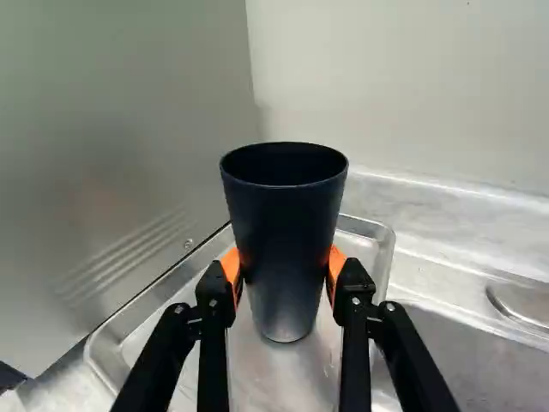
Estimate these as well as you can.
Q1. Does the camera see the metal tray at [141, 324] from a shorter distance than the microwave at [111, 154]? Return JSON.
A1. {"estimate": false}

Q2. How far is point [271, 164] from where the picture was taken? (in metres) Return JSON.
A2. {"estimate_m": 0.158}

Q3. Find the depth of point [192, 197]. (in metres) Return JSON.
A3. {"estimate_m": 0.245}

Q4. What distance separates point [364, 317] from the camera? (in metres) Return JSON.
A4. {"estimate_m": 0.116}

